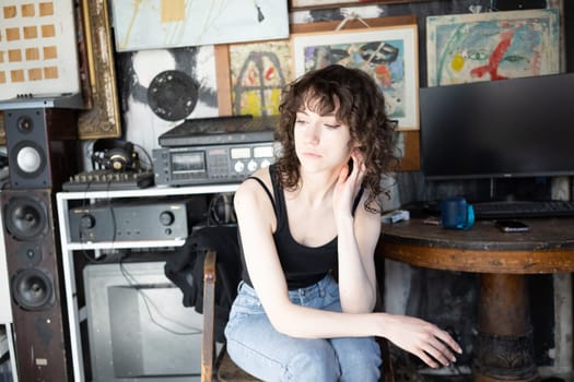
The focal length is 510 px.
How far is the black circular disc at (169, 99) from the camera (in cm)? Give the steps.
Edges: (146, 95), (198, 95)
Real size ≈ 24.2 cm
Size in the image = 198 - 146 = 52 px
Depth = focal length * real size / size in the image = 510 * 24.2 / 52 = 237.3 cm
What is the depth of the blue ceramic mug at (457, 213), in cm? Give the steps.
Edges: (440, 213), (474, 213)
Real size ≈ 11.6 cm
Size in the image = 474 - 440 = 34 px
Depth = focal length * real size / size in the image = 510 * 11.6 / 34 = 174.0 cm
